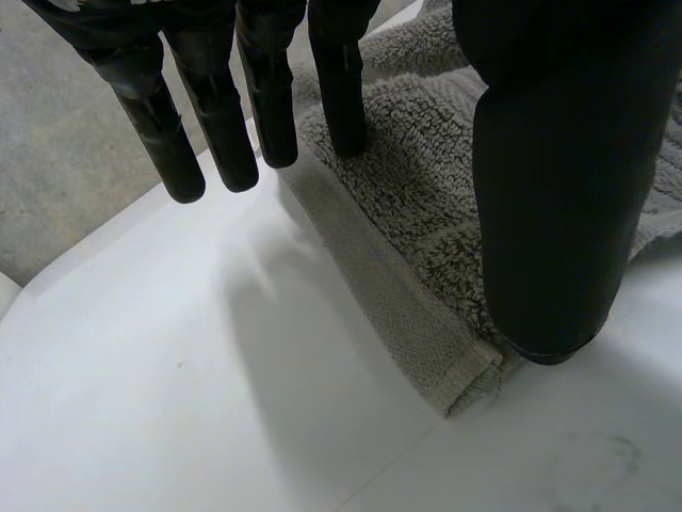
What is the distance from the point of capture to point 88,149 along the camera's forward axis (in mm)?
515

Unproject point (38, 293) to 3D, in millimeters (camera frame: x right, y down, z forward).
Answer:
(-318, 36, 435)

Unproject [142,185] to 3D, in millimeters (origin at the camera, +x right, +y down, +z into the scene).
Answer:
(-265, -99, 552)

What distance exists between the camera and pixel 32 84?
471 millimetres

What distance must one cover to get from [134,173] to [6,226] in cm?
16.3

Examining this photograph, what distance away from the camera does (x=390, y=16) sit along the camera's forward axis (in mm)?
594

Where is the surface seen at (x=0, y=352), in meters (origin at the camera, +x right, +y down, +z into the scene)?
(-0.291, 0.079, 0.354)

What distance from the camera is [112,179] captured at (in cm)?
53.6

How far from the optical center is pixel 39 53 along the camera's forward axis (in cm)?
46.4

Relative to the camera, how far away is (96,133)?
51.2 centimetres

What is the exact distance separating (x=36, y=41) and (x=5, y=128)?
105mm

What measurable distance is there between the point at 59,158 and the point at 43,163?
1.8 centimetres

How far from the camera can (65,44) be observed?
46.9 centimetres

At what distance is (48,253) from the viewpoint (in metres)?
0.537

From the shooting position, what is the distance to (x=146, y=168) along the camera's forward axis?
0.547 metres
